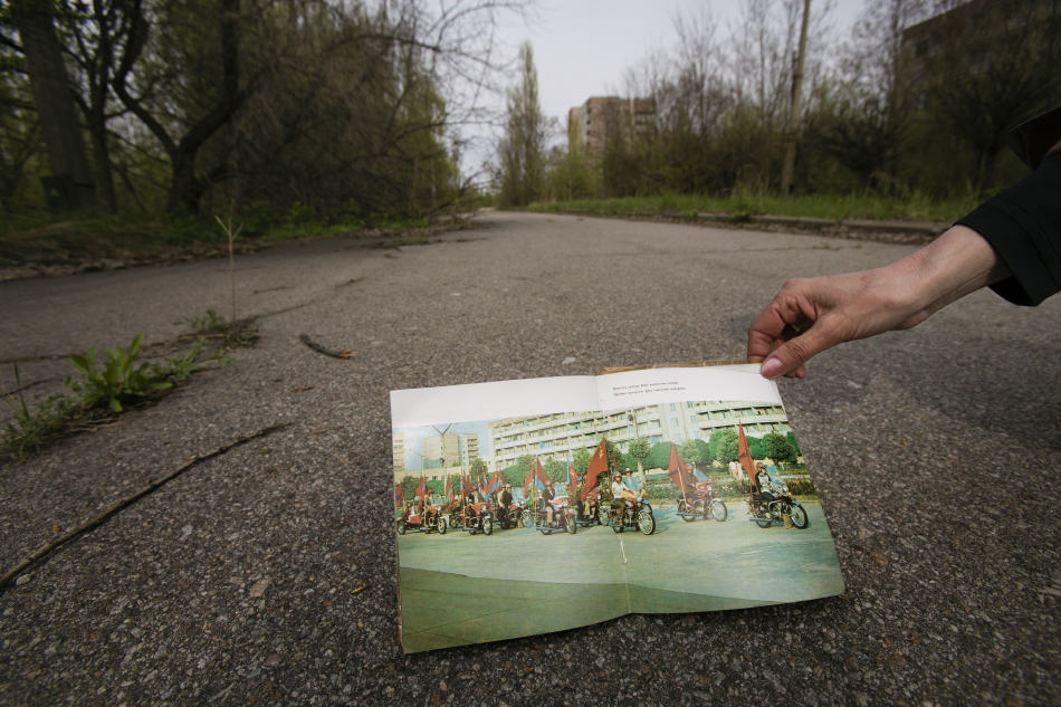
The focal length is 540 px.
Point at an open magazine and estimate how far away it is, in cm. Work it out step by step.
Position in the image: (599, 502)
Endpoints: (398, 515), (813, 488)
Apparent size = √((813 − 398)² + (515 − 488)²) = 416 px
Actual size ≈ 38.0 cm
Depth = focal length × actual size ÷ apparent size = 540 × 38.0 ÷ 416 = 49.3 cm
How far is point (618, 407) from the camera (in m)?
0.516
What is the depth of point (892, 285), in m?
0.509
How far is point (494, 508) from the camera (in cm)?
49.5
